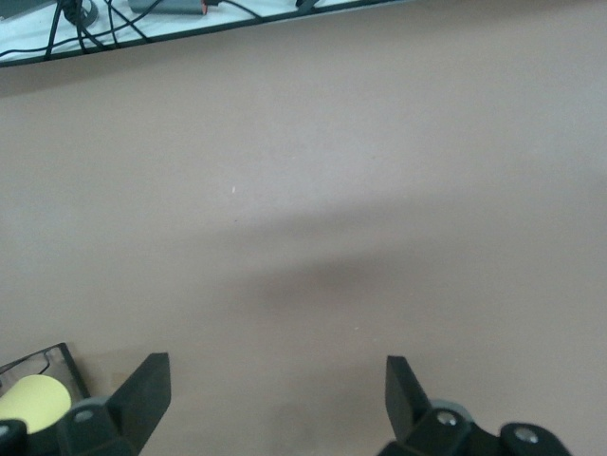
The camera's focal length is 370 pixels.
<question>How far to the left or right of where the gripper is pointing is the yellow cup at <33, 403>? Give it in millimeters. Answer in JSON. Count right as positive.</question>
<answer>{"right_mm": -308}</answer>
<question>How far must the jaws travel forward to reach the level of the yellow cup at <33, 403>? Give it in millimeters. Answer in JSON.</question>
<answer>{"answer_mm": 249}</answer>
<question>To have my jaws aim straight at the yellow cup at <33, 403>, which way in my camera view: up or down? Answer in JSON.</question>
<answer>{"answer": "down"}</answer>
